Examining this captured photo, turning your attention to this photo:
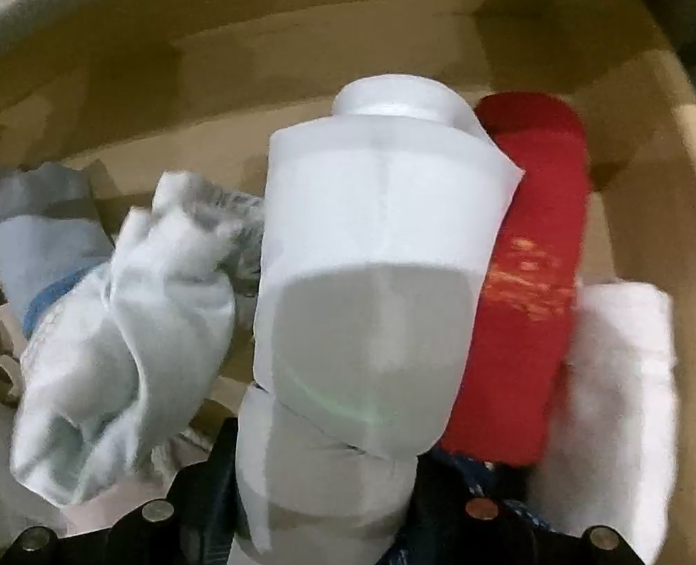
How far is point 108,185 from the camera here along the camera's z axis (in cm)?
19.4

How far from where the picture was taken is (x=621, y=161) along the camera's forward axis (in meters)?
0.14

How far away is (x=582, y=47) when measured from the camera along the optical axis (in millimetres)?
150

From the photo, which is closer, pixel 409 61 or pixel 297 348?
pixel 297 348

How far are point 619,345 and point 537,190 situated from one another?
2.07 inches

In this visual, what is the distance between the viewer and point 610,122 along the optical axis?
0.14 meters

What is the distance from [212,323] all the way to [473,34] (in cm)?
18.8

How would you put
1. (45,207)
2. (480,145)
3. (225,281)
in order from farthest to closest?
1. (45,207)
2. (225,281)
3. (480,145)

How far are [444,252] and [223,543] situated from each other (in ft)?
0.24

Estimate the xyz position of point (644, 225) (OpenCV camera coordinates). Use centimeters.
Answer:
(11.1, -2.4, 13.1)

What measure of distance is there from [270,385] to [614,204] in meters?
0.15

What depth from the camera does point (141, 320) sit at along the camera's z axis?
9.8 centimetres

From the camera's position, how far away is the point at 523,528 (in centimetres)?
6.5

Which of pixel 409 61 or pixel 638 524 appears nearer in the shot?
pixel 638 524

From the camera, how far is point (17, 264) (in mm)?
143

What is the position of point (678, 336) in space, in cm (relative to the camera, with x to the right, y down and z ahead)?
(11.1, 1.5, 11.1)

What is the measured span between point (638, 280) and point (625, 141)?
0.05 metres

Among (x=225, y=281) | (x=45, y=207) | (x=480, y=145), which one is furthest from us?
(x=45, y=207)

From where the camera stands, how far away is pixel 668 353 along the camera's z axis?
10.6 cm

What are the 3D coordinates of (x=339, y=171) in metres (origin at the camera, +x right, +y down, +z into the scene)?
(-0.002, -0.022, 0.084)

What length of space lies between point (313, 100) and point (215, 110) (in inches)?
1.92

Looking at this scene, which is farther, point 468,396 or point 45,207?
point 45,207

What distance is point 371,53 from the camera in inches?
7.42
